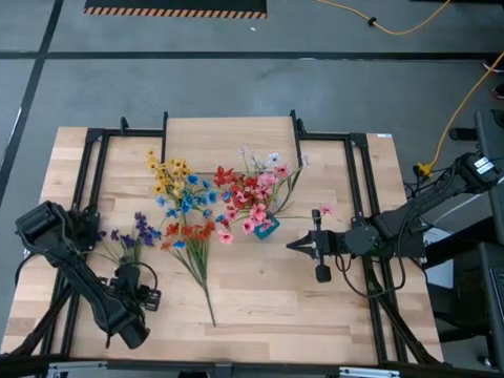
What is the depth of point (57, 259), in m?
0.641
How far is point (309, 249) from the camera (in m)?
0.870
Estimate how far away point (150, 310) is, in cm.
89.5
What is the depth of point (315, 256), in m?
0.867
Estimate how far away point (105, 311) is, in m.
0.709
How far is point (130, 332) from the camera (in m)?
0.775
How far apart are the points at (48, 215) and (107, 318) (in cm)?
25.0
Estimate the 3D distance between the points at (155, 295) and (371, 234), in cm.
56.2
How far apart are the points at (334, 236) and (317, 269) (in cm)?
9.2
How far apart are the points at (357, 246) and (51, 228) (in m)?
0.661
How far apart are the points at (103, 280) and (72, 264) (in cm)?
25.8
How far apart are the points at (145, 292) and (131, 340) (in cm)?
15.2
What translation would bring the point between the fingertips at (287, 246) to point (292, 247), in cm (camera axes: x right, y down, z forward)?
1.1, 0.1, -1.3
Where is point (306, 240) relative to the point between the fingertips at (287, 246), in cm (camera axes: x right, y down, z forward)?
4.4, -1.9, -2.8
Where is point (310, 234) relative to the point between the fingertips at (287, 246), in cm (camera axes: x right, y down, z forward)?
5.2, -3.7, -4.0
